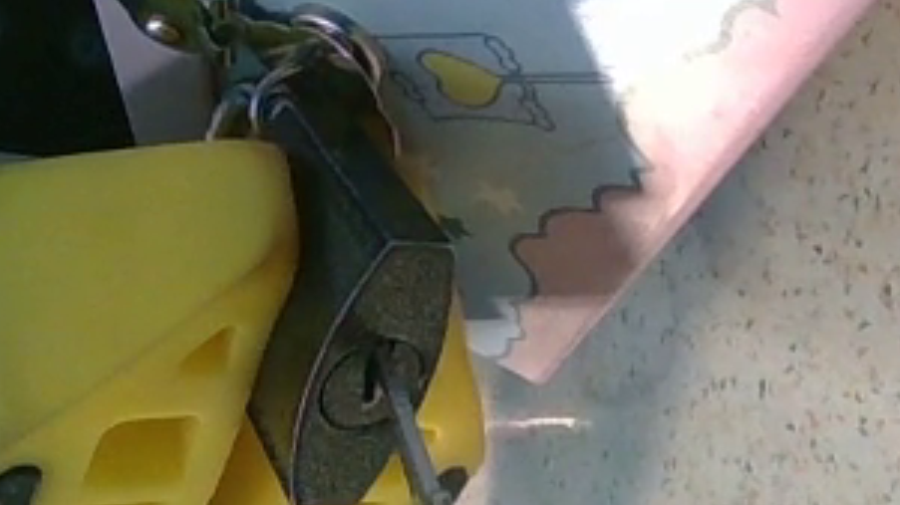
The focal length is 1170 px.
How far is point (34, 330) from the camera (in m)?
0.113
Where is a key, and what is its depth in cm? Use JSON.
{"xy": [363, 321], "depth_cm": 11.5}
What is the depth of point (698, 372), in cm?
27.5
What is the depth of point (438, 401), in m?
0.132
